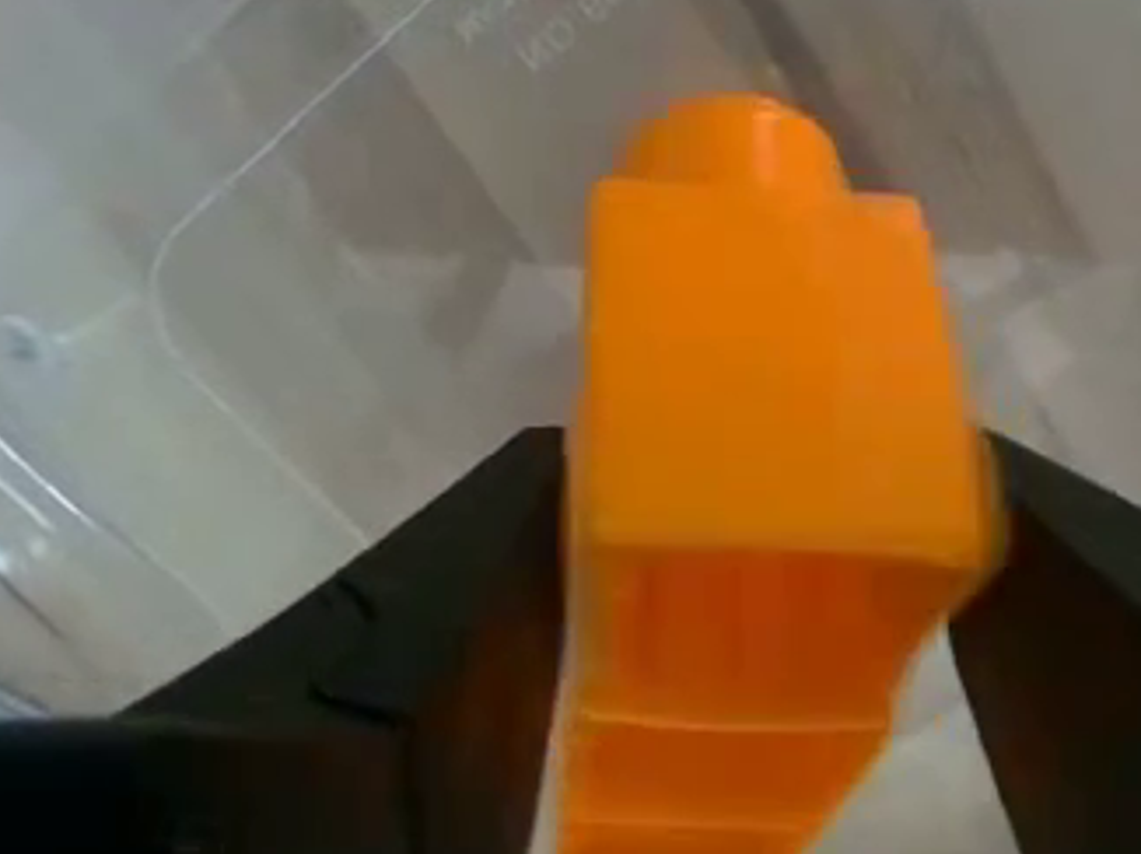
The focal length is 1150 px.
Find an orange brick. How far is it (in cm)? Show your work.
Location: (775, 495)
Endpoints: (570, 490), (1000, 512)
Span in pixels = √((1000 - 570)² + (512 - 490)²) = 431 px
True span ≈ 3.3 cm
Depth = focal length × true span / span in pixels = 1150 × 3.3 / 431 = 8.8 cm
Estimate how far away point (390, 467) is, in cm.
15.6
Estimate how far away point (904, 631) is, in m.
0.090
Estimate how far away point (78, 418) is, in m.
0.155
